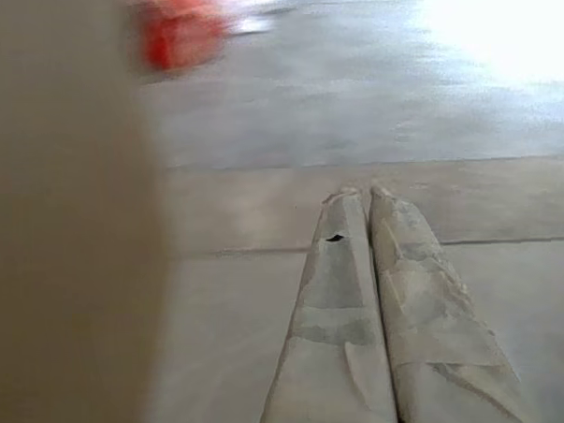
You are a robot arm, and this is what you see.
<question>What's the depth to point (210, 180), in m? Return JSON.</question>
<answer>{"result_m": 1.306}</answer>
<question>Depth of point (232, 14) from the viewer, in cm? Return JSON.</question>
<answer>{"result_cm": 180.4}</answer>
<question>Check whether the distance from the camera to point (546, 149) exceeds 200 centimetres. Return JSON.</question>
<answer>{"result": false}</answer>
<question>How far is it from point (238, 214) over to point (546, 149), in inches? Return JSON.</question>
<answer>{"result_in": 27.3}</answer>
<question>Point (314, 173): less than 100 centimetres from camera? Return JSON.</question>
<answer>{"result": false}</answer>
